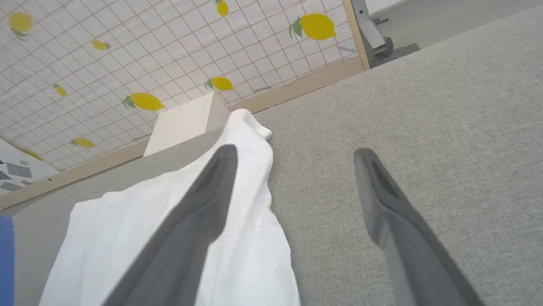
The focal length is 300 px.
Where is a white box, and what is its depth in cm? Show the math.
Location: (197, 117)
Opposite edges: (151, 134), (225, 106)
Apparent size = √((225 - 151)² + (134 - 106)²) = 79 px
Actual size ≈ 25.2 cm
Distance = focal length · actual size / apparent size = 300 · 25.2 / 79 = 95.7 cm
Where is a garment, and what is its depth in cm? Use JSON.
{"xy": [249, 305], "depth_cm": 20.4}
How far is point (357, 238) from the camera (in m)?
0.214
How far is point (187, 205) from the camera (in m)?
0.080
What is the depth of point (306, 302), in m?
0.199
